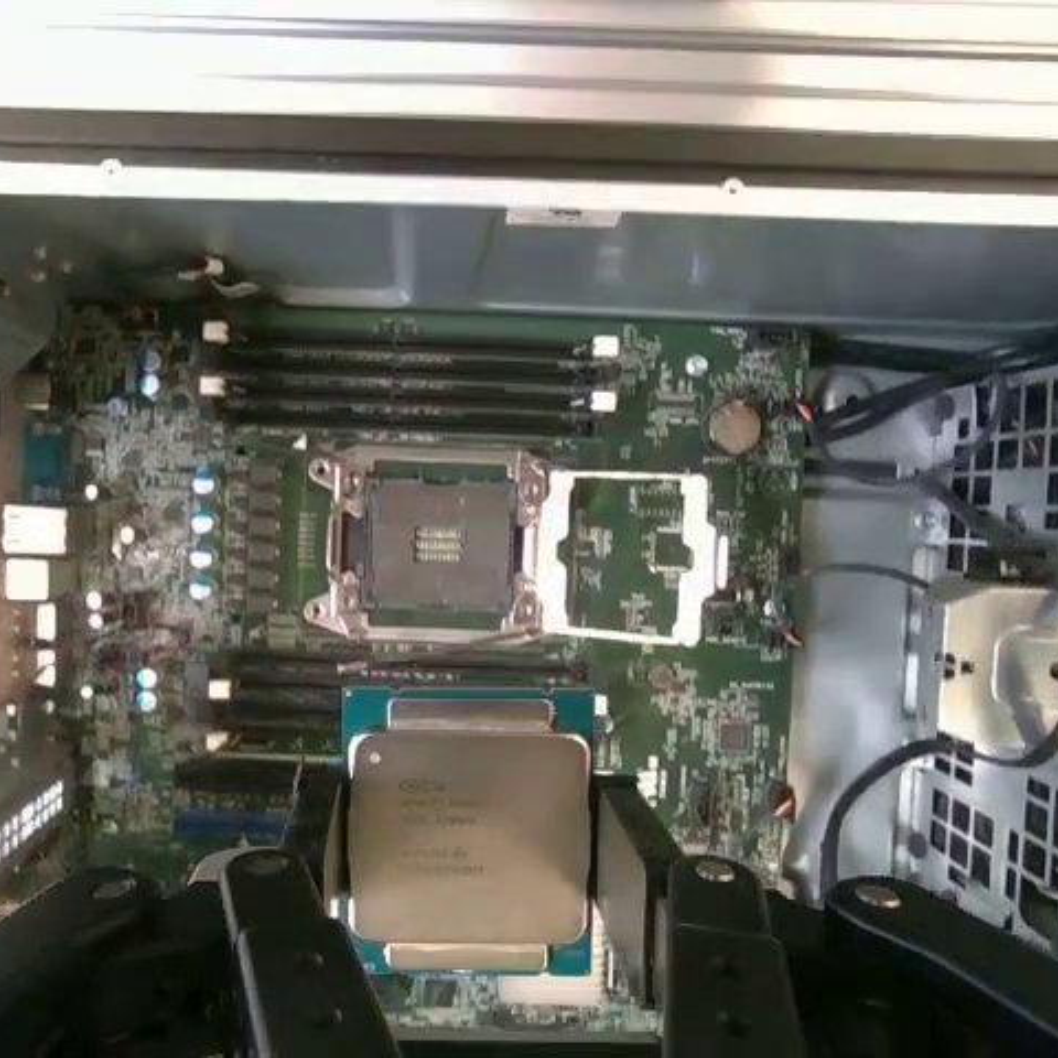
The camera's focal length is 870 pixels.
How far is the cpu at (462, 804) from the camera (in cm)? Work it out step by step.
Real size ≈ 5.0 cm
Endpoints: (460, 970), (464, 690)
Size in the image = √((464 - 460)² + (970 - 690)²) = 280 px
Depth = focal length × real size / size in the image = 870 × 5.0 / 280 = 15.5 cm
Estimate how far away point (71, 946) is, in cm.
9.2
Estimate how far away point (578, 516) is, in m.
0.34
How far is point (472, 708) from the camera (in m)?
0.16
